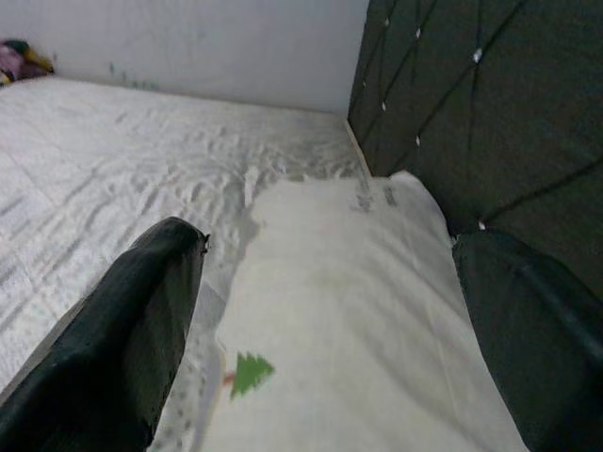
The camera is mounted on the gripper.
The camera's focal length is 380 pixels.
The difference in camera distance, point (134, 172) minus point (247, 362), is 50.0 centimetres.
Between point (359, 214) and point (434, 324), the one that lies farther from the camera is point (359, 214).
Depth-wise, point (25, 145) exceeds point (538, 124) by 47.2 centimetres.
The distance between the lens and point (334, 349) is 32.4 centimetres.
